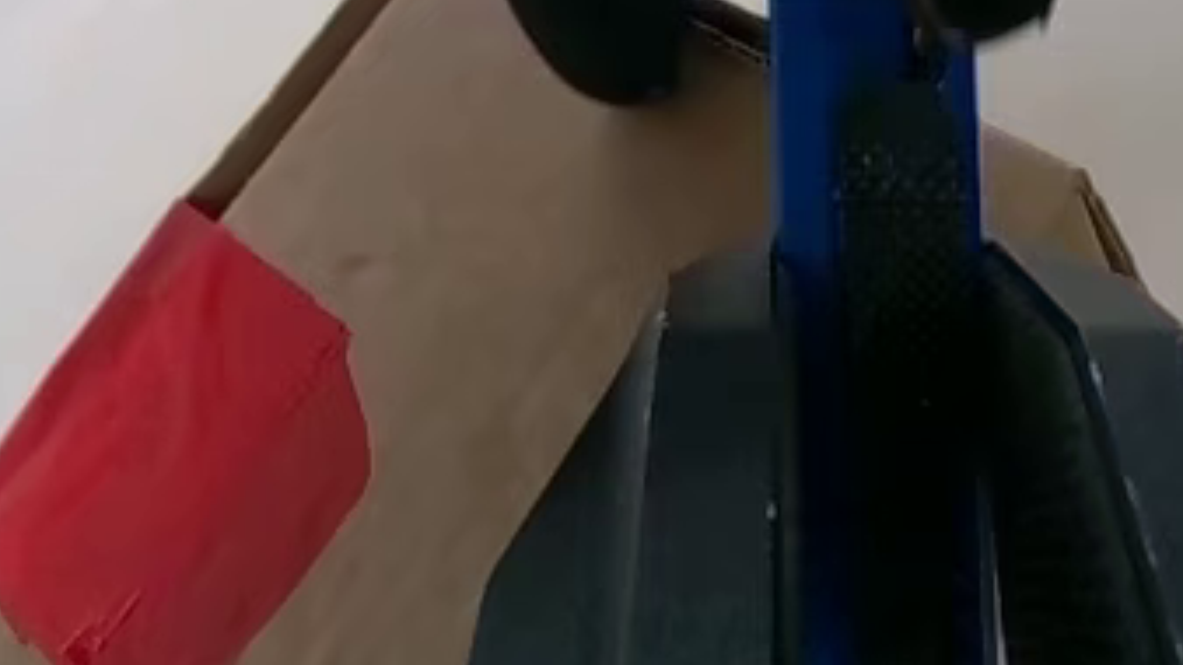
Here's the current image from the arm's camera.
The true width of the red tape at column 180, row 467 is 40 mm.
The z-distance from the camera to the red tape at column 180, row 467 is 132 mm.
